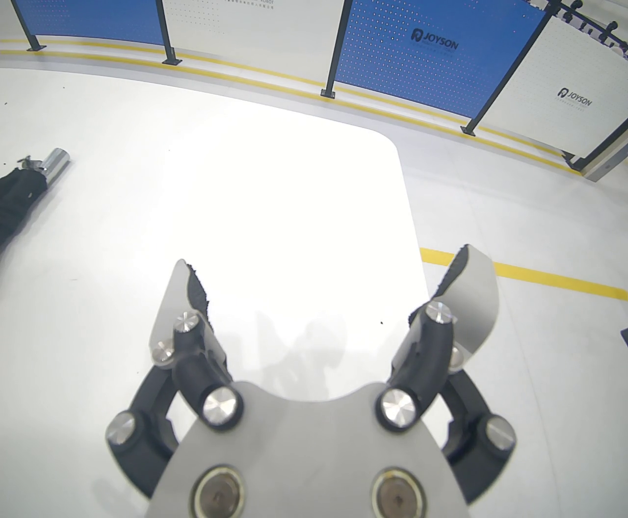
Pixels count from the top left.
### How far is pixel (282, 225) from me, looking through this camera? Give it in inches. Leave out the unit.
10.7

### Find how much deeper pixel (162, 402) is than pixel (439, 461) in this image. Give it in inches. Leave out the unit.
1.2

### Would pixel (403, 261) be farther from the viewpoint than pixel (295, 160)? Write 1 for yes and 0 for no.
0

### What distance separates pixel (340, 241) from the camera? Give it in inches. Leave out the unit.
10.8

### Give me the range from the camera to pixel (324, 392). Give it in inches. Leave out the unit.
7.5

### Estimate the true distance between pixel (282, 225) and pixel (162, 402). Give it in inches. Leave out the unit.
8.3

